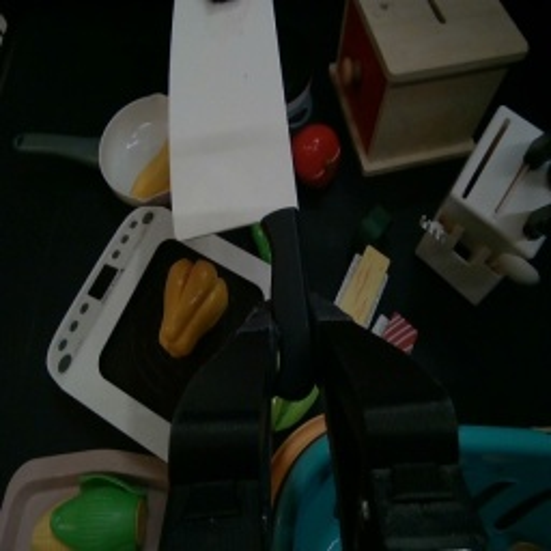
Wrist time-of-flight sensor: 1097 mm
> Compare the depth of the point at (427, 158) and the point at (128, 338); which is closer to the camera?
point at (128, 338)
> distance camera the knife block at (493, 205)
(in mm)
264
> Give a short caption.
Gripper holding a toy cleaver above play kitchen items
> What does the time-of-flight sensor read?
1097 mm
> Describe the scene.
A black gripper holds a toy cleaver with a white blade and black handle above a dark surface. Below it are toy kitchen items, including a white pan with a green handle, a white toy cooktop with an orange-yellow piece on it, and a knife block. A wooden box with a red front, a teal basket and a pinkish tray sit around the edges.
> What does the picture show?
It shows a robot-style gripper holding a toy cleaver over a dark surface scattered with toy kitchenware and play food.
